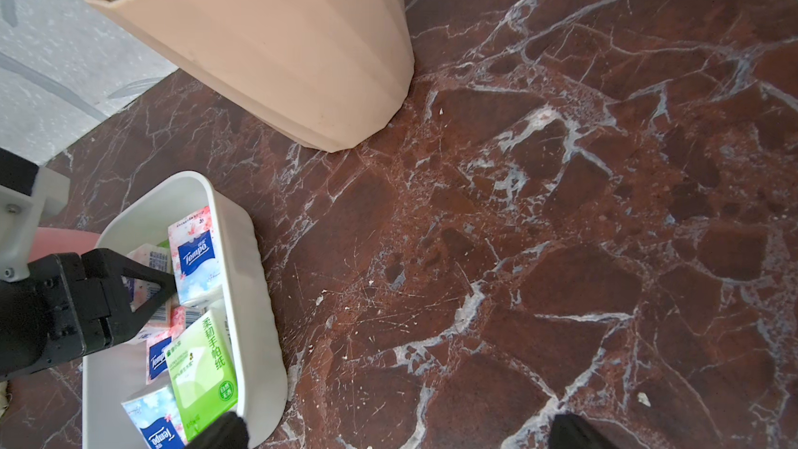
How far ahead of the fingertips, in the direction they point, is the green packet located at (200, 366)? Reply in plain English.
Along the gripper's pointing direction, the green packet located at (200, 366) lies ahead of the fingertips by 11.3 centimeters.
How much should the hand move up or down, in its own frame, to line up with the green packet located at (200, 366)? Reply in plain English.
The TCP, moving up or down in the end effector's frame to center on the green packet located at (200, 366), needs to go 9.8 centimeters down.
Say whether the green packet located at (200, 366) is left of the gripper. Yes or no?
Yes
